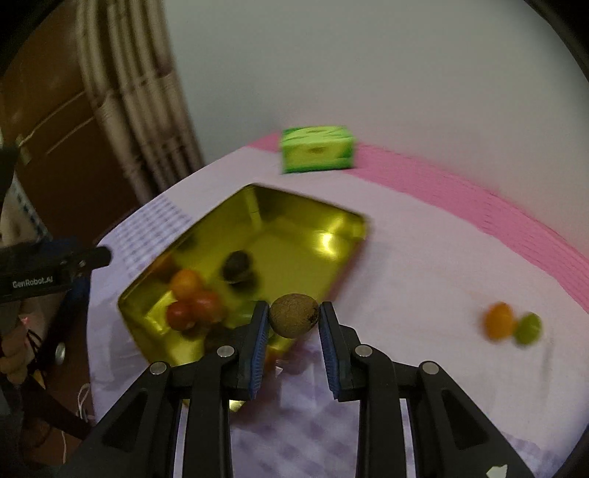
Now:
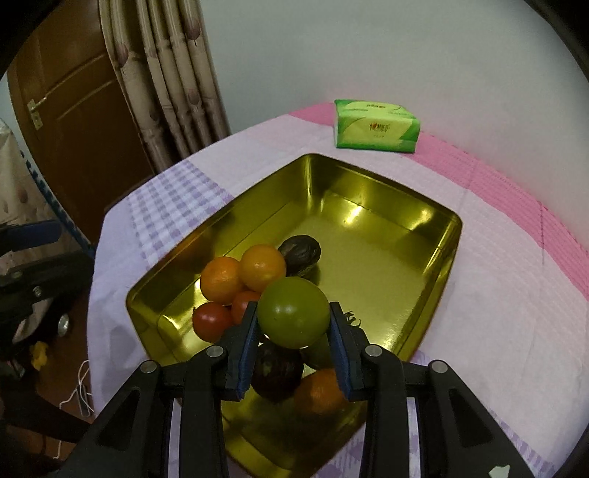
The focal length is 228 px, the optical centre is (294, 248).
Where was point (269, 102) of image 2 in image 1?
[235, 132]
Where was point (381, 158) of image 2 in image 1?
[320, 177]
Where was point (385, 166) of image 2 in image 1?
[322, 184]
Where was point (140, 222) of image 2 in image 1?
[127, 249]
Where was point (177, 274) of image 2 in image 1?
[156, 284]
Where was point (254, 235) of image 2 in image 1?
[212, 252]
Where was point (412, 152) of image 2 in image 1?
[350, 167]
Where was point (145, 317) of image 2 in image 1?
[133, 317]
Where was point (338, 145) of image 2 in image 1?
[285, 170]
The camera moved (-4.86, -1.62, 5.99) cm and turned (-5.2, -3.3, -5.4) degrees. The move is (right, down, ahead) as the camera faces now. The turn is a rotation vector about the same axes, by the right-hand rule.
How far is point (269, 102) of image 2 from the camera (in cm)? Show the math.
Same point in image 1: (235, 132)
Lens distortion: too large to triangulate
Depth: about 67.7 cm
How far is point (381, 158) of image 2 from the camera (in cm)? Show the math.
Same point in image 1: (320, 177)
Lens distortion: too large to triangulate
Depth: about 30.7 cm
